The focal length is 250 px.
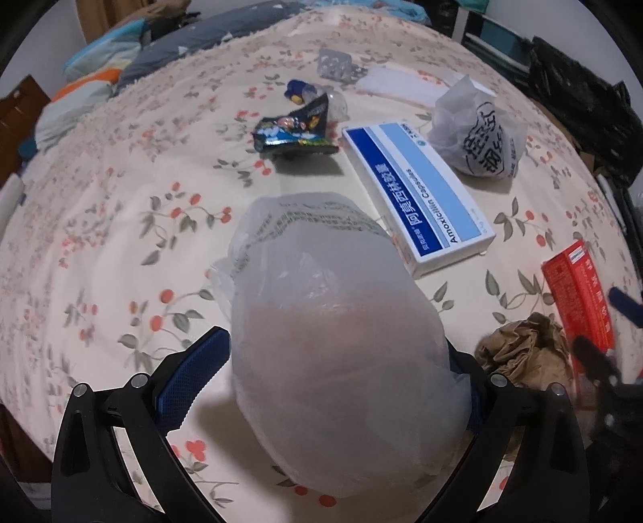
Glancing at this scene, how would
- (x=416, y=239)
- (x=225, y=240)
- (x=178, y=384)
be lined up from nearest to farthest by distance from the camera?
(x=178, y=384) → (x=416, y=239) → (x=225, y=240)

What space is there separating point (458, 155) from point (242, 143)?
199mm

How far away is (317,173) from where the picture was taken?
0.19 metres

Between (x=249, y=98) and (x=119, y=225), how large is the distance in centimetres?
22.2

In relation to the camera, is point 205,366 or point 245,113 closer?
point 205,366

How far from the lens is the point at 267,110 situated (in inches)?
9.63

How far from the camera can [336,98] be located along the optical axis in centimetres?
23.6

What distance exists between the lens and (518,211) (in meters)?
0.17

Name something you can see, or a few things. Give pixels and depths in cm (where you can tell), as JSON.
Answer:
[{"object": "white plastic bag", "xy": [342, 342]}, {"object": "printed bag", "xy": [478, 133], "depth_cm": 14.4}]

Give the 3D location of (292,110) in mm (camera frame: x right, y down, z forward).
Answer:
(-30, -170, 239)

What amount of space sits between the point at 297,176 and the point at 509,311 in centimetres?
19.1

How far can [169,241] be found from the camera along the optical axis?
0.572ft

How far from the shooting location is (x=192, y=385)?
0.262 ft

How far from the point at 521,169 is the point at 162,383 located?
330 mm

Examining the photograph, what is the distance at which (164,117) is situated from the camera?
0.925 ft

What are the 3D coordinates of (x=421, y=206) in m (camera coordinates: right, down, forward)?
(0.065, -0.036, 0.146)

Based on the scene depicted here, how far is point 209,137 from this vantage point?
9.11 inches

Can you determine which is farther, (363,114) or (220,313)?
(363,114)
